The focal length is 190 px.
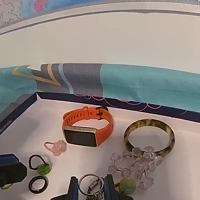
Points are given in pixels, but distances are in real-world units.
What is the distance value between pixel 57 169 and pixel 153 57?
0.222 metres

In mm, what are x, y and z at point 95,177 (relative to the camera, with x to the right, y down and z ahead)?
(-4, 80, 180)

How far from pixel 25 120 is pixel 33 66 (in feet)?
0.530

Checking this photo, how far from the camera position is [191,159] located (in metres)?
0.180

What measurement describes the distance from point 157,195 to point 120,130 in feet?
0.327

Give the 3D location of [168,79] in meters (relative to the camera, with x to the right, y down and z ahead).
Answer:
(0.107, -0.036, 0.274)

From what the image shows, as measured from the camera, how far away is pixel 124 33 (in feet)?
0.954

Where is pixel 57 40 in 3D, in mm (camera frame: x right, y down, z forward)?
(-83, -123, 353)

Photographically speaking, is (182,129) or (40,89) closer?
(182,129)

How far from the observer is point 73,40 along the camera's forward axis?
0.339 m

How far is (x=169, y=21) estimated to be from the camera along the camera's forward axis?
0.247 meters

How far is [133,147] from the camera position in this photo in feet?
0.615

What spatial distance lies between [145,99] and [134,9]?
148 mm

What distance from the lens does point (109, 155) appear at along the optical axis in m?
0.202

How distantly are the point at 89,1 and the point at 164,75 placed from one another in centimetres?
17.2

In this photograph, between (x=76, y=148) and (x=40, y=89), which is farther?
(x=40, y=89)

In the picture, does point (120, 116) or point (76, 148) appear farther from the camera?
point (120, 116)

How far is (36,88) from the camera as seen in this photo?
16.45 inches

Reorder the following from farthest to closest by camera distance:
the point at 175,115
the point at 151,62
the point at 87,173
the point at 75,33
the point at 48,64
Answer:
1. the point at 48,64
2. the point at 75,33
3. the point at 151,62
4. the point at 175,115
5. the point at 87,173

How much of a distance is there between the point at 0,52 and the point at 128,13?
0.354m

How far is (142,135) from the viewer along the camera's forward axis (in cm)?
22.1

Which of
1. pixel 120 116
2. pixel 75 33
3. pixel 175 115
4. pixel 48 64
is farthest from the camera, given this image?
pixel 48 64

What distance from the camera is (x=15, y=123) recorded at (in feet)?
0.877
